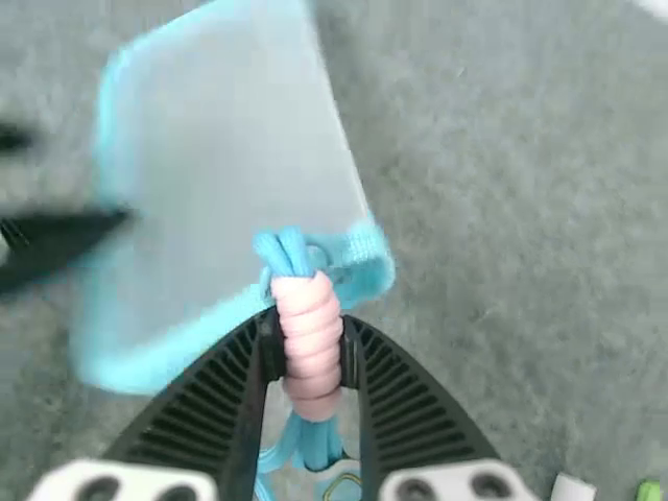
Measured in 3D, the distance from the spot at (x=379, y=480) to the spot at (x=496, y=186) is twenty-seven centimetres.
The Euclidean distance from the spot at (x=547, y=277) to the spot at (x=464, y=129) measures eleven centimetres.
The spot at (x=547, y=277) lies at roughly thirty centimetres from the camera.
Between the spot at (x=496, y=186) and the spot at (x=379, y=480), the one more in the foreground is the spot at (x=379, y=480).
The range from the camera to the spot at (x=424, y=309) is twenty-nine centimetres.
The direct distance between the spot at (x=424, y=309) and the spot at (x=442, y=25) works out to twenty-one centimetres.
As far as I can tell, the spot at (x=442, y=25) is thirty-five centimetres from the camera.
The range from the camera to the spot at (x=464, y=129) is thirty-two centimetres.
